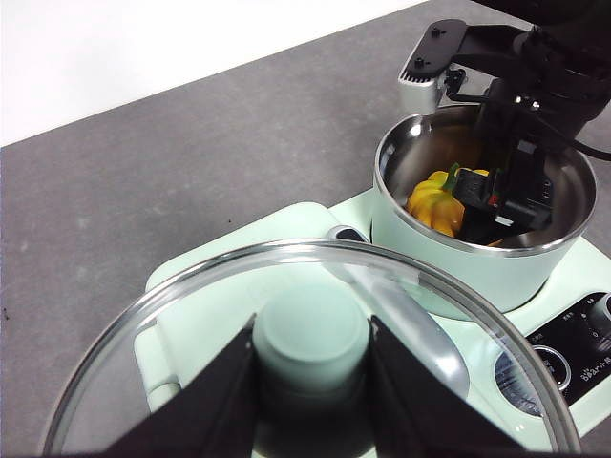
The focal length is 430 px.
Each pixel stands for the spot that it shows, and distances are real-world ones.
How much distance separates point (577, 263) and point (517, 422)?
0.520ft

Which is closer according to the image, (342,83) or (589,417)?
(589,417)

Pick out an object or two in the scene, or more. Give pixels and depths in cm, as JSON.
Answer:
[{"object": "steel-lined steamer", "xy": [458, 262], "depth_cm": 29.6}, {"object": "lid", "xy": [192, 325], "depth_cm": 29.9}]

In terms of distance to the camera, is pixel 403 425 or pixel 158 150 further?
pixel 158 150

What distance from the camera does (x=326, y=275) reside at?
173mm

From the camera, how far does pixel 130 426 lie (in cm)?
29.6

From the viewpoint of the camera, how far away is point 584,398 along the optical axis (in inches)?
11.84

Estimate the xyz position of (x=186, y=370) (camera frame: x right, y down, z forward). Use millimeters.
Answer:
(-83, 93, 285)

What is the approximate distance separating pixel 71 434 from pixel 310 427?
0.081 m

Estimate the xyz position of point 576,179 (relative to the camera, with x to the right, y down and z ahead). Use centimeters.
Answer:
(20.0, -3.8, 33.2)

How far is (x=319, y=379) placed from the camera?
92mm

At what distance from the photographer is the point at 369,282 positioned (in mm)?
173

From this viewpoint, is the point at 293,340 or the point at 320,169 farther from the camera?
the point at 320,169

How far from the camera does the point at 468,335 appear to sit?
0.321 metres

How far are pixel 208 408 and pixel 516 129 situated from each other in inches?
11.94

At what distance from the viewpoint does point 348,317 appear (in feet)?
0.326

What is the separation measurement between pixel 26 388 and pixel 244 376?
1.257 ft

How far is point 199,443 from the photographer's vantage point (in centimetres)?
7.0
